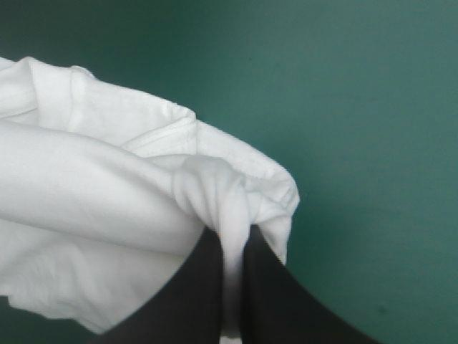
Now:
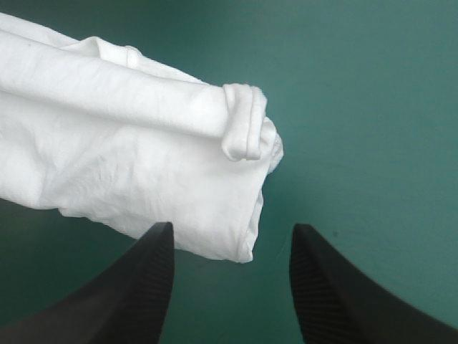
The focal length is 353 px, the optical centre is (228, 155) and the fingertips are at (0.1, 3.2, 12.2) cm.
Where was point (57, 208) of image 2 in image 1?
[6, 296]
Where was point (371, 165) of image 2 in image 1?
[430, 209]
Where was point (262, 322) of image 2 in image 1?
out of view
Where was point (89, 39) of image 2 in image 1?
[25, 59]
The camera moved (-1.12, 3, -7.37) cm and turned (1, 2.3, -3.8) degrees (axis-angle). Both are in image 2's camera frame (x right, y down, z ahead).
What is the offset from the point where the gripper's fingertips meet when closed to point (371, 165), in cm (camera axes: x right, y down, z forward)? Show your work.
Same point in image 1: (430, 209)
Lens distortion: small
With the camera's turn undone = (430, 209) rotated by (-1, -2.3, 3.8) degrees = (408, 227)
Shift in y = 227 - 165 = 62 px
Pixels from centre = 227 - 155 = 72 px
Depth = (focal length · move down - pixels from centre · move ahead) / shift = (353 · 3 - 72 · (-7.37)) / 62 = (1059 - (-530.64)) / 62 = 1589.64 / 62 = 25.6 cm
Right of the camera = (x - centre x) · depth / focal length = (371 - 228) · 25.6 / 353 = 10.4 cm
Down from the camera = (y - centre y) · depth / focal length = (165 - 155) · 25.6 / 353 = 0.7 cm
Offset = (right, down, depth) - fingertips = (10.4, 0.7, 25.6) - (0.1, 3.2, 12.2) = (10.3, -2.5, 13.4) cm
Would closing now pinch that exact spot? no
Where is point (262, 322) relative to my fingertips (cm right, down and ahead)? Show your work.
Same point in image 1: out of view, so can't triangulate
Estimated depth ≈ 25.9 cm
Right of the camera = (x - centre x) · depth / focal length = (262 - 228) · 25.9 / 353 = 2.5 cm
Down from the camera = (y - centre y) · depth / focal length = (322 - 155) · 25.9 / 353 = 12.3 cm
Offset = (right, down, depth) - fingertips = (2.5, 12.3, 25.9) - (0.1, 3.2, 12.2) = (2.4, 9.1, 13.7) cm
Would closing now pinch that exact spot? no
